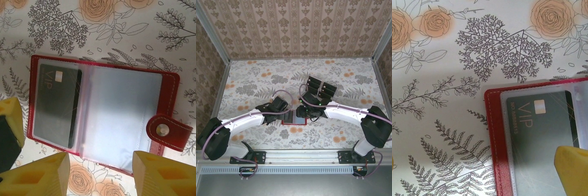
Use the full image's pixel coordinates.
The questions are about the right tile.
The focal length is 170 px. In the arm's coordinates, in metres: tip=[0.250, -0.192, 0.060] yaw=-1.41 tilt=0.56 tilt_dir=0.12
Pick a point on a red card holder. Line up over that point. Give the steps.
Red card holder: at (494, 131)
Going straight down, the gripper lands at: (472, 139)
Offset right in the image ≈ 0.017 m
Offset up in the image ≈ 0.007 m
Image right, in the arm's axes = (cos(yaw), sin(yaw)) = (cos(-1.41), sin(-1.41)) = (0.160, -0.987)
Image up, in the arm's axes = (-sin(yaw), cos(yaw)) = (0.987, 0.160)
Move = offset right × image right + offset up × image up = 0.017 × (0.160, -0.987) + 0.007 × (0.987, 0.160) = (0.010, -0.016) m
Goal = tip + move = (0.250, -0.192) + (0.010, -0.016) = (0.260, -0.208) m
Distance to move = √(0.010² + (-0.016)²) = 0.019 m
Lined up already (within 0.02 m)? 0.019 < 0.02, so yes
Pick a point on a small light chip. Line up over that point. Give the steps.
Small light chip: at (540, 106)
Going straight down, the gripper lands at: (472, 139)
Offset right in the image ≈ 0.054 m
Offset up in the image ≈ 0.028 m
Image right, in the arm's axes = (cos(yaw), sin(yaw)) = (cos(-1.41), sin(-1.41)) = (0.160, -0.987)
Image up, in the arm's axes = (-sin(yaw), cos(yaw)) = (0.987, 0.160)
Move = offset right × image right + offset up × image up = 0.054 × (0.160, -0.987) + 0.028 × (0.987, 0.160) = (0.036, -0.049) m
Goal = tip + move = (0.250, -0.192) + (0.036, -0.049) = (0.286, -0.241) m
Distance to move = √(0.036² + (-0.049)²) = 0.061 m
Lined up already (within 0.02 m)? 0.061 ≥ 0.02, so no
